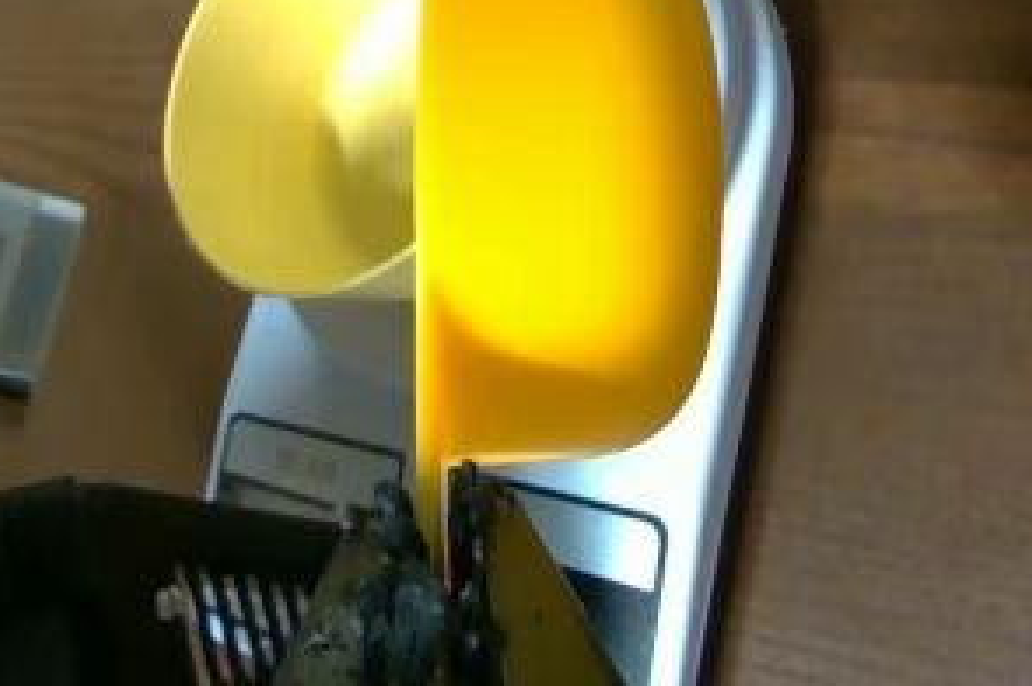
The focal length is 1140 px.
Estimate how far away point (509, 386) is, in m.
0.100
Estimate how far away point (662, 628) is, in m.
0.231
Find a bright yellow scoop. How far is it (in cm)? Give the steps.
Position in the image: (568, 85)
Edge pixels: (418, 218), (718, 218)
Span in the image = 718 − 418 = 300 px
Physical span ≈ 2.8 cm
Distance = focal length × physical span ÷ span in the image = 1140 × 2.8 ÷ 300 = 10.6 cm
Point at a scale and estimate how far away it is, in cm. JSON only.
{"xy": [320, 418], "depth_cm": 30.5}
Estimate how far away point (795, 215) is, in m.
0.264
